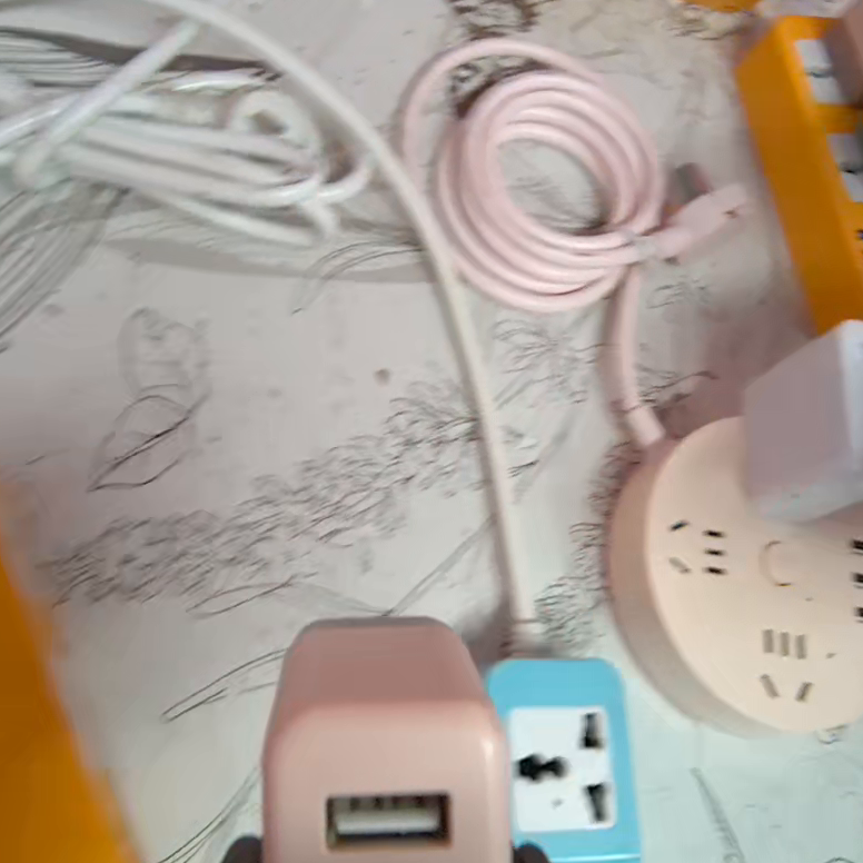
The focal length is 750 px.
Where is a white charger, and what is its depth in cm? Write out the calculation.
Position in the image: (824, 429)
Opposite edges: (822, 335), (843, 508)
Size in pixels = √((843 − 822)² + (508 − 335)²) = 174 px
Physical size ≈ 5.5 cm
Distance from the camera = focal length × physical size ÷ size in pixels = 750 × 5.5 ÷ 174 = 23.7 cm
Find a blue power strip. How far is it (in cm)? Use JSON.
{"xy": [559, 730], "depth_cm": 23.8}
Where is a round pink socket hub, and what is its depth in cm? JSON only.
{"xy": [757, 602], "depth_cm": 26.7}
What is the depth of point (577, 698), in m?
0.241
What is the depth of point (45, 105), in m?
0.261
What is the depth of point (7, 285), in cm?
26.7
